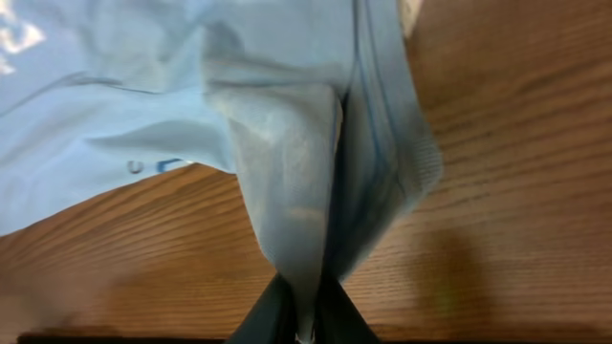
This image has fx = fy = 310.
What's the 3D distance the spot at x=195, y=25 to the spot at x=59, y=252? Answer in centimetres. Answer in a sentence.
The segment joining the spot at x=195, y=25 and the spot at x=59, y=252 has a length of 33.6 cm.
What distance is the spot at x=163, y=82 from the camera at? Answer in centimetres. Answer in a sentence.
Seen from the camera, the spot at x=163, y=82 lies at a depth of 21.8 cm.
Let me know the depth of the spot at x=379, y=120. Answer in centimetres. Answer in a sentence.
From the lens, the spot at x=379, y=120 is about 18.9 cm away.
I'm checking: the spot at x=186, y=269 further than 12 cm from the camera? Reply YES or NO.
YES.
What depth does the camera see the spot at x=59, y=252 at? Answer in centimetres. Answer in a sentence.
From the lens, the spot at x=59, y=252 is about 36.3 cm away.
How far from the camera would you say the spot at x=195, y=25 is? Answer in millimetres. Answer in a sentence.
The camera sees the spot at x=195, y=25 at a depth of 194 mm.
